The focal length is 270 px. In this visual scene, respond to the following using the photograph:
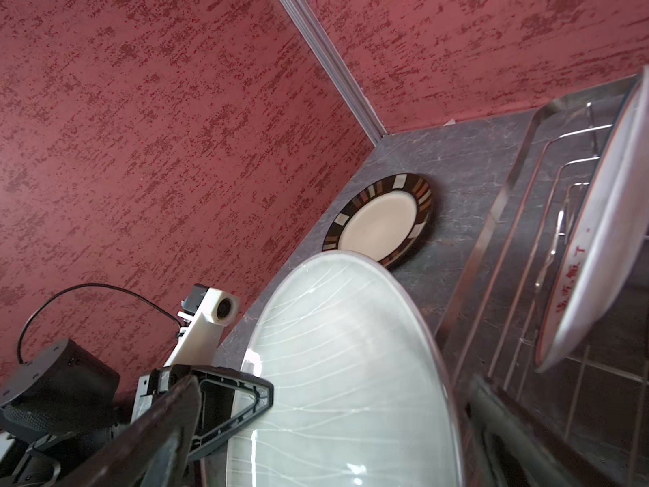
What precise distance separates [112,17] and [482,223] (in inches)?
27.14

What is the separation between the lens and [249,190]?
0.648 m

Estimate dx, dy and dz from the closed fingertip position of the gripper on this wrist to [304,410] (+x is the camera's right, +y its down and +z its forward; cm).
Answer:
(-1.5, 6.0, 9.7)

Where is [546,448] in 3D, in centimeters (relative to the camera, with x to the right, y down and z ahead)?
(5.2, 4.4, 6.3)

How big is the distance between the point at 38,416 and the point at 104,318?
39.8cm

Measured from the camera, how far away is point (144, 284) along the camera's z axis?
22.99 inches

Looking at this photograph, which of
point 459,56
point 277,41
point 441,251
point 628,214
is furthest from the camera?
point 277,41

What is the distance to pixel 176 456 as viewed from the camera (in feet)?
0.284

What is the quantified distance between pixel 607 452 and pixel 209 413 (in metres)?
0.292

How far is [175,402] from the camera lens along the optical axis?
85 mm

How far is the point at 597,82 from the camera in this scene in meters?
0.364

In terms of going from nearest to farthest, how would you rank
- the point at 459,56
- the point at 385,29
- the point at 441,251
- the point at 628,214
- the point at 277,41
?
the point at 628,214
the point at 441,251
the point at 459,56
the point at 385,29
the point at 277,41

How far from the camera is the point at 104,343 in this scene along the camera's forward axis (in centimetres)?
57.3

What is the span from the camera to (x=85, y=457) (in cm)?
26.2

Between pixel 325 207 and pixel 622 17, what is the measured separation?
0.583 meters

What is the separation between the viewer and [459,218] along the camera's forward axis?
38.6 centimetres

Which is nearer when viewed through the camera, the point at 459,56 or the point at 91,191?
the point at 459,56

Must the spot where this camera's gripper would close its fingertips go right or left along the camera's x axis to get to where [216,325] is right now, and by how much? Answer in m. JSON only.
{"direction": "left", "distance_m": 0.112}

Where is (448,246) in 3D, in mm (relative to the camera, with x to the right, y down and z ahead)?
(170, 3, 370)

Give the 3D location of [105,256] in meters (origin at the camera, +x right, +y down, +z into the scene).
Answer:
(-0.428, 0.023, 0.544)

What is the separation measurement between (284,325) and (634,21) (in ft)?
1.617

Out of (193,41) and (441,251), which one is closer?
(441,251)

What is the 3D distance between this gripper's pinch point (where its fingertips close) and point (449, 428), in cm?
4.5

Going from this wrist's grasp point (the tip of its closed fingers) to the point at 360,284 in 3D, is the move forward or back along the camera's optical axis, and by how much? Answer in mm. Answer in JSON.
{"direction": "forward", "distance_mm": 66}

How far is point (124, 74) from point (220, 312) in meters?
0.492

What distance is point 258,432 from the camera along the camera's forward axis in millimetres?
224

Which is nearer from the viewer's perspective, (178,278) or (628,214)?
(628,214)
